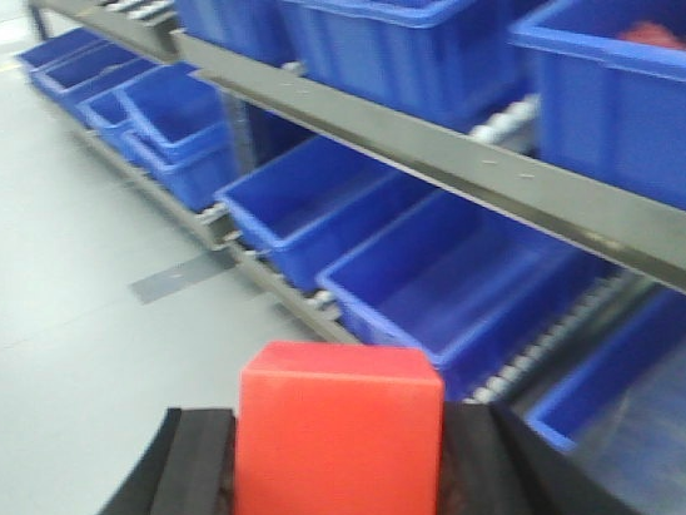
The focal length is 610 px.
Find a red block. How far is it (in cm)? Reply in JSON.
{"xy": [338, 426], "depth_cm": 10.5}
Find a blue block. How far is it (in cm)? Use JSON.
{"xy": [636, 118], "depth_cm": 56.3}
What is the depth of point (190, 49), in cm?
129.7
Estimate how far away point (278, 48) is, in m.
1.109
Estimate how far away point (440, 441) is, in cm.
10.5
